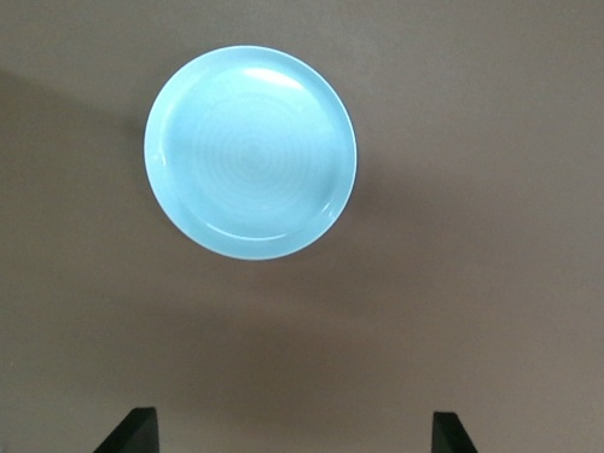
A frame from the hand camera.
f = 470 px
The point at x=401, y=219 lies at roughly 45 cm from the camera.
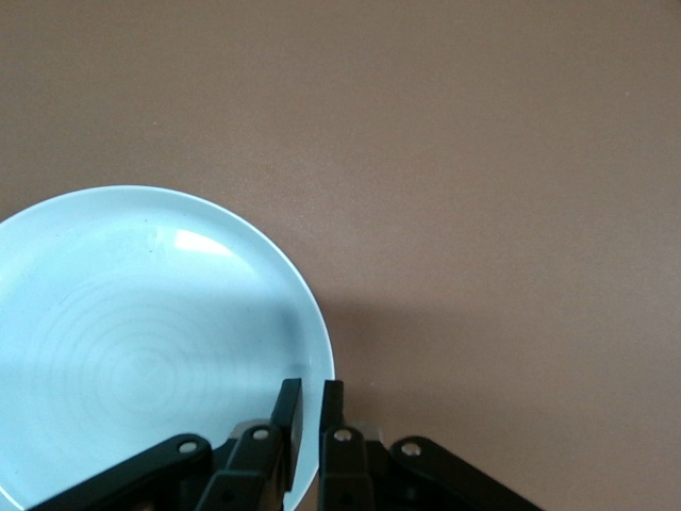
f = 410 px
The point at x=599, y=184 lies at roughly 23 cm from the camera.
